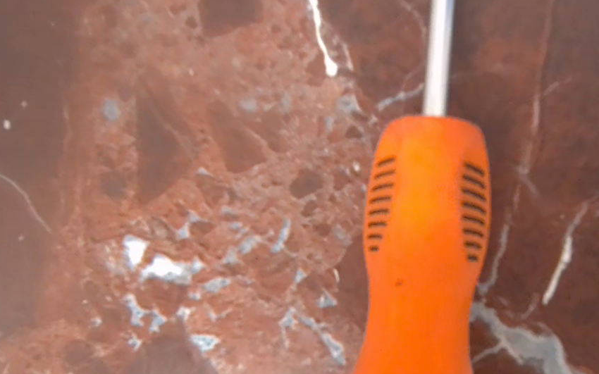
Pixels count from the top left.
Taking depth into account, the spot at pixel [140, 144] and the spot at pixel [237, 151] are 2.3 cm apart.
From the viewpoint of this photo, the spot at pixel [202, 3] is 11.5 cm away.
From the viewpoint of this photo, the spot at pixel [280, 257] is 10.6 cm away.
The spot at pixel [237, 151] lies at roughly 11.1 cm from the camera.
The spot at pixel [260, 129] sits 10.9 cm from the camera.
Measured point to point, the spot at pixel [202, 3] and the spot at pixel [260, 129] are 2.9 cm apart.
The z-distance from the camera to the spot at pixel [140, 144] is 11.8 cm.
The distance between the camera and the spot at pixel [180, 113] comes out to 11.5 cm.
